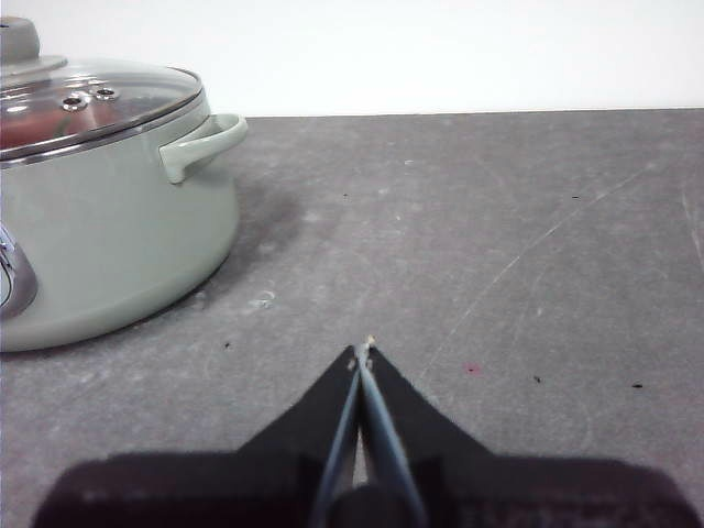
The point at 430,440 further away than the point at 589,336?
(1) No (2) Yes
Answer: 1
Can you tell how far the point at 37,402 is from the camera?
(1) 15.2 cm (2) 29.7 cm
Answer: 2
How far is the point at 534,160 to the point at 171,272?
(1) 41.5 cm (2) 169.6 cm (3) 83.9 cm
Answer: 1
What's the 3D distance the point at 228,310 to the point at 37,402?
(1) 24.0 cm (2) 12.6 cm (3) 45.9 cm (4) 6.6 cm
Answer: 2
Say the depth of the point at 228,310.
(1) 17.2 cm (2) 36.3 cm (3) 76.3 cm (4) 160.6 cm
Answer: 2
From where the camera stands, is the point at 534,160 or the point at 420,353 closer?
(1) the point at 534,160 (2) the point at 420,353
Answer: 2
